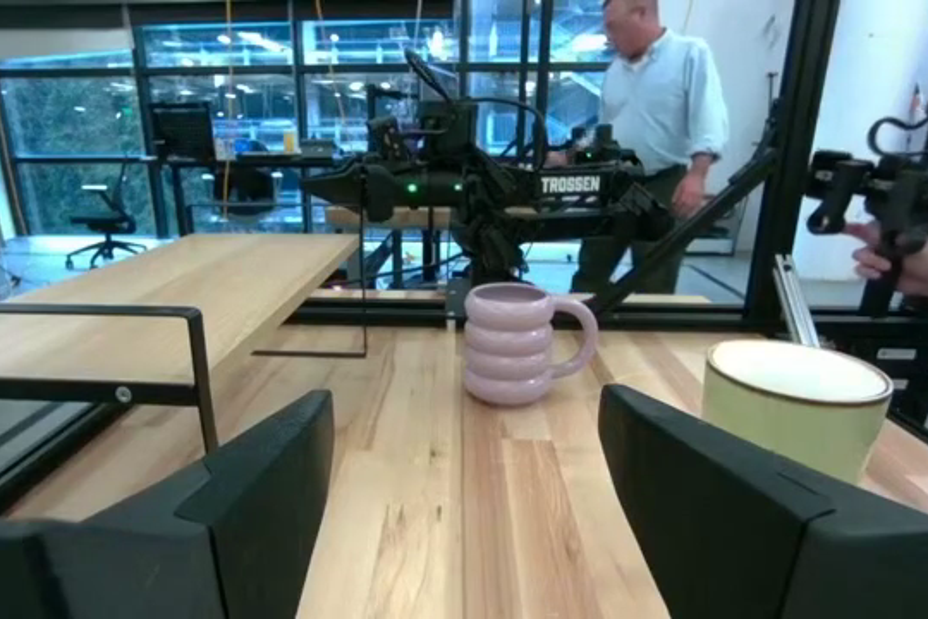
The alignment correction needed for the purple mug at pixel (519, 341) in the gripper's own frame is 8.8 centimeters right and 14.6 centimeters down.
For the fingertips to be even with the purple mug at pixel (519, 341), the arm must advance 38.7 centimeters.
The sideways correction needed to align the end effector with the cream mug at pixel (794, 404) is 19.8 centimeters right.
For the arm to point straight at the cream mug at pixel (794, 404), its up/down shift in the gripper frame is 9.3 centimeters down.
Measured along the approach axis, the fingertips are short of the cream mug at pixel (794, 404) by 17.1 centimeters.
